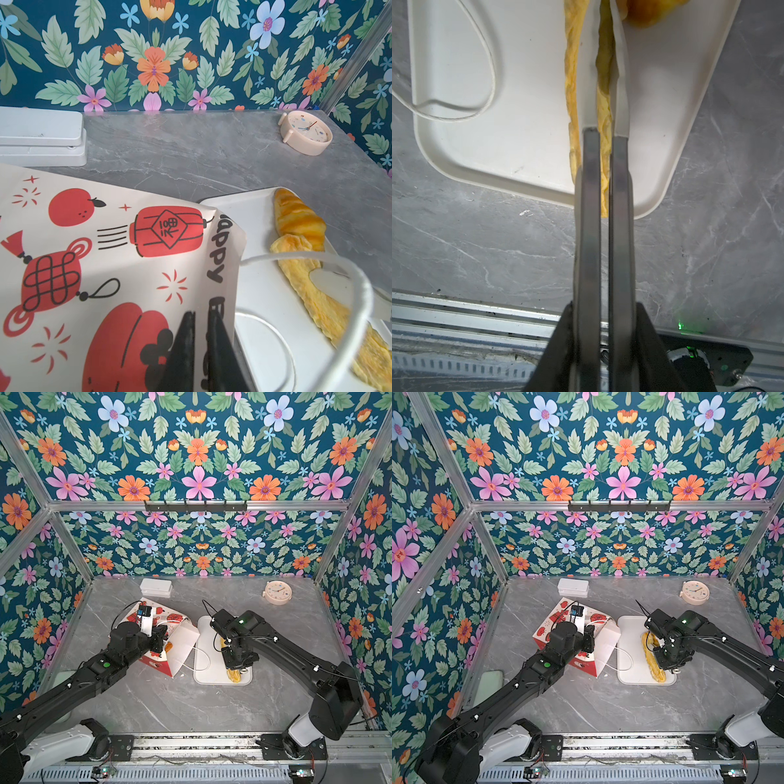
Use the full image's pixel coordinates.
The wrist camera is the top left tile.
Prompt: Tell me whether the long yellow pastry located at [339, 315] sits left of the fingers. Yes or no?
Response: No.

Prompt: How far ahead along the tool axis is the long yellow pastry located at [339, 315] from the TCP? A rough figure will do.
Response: Along the tool axis, the long yellow pastry located at [339, 315] sits beyond the tool tip by 12 cm.

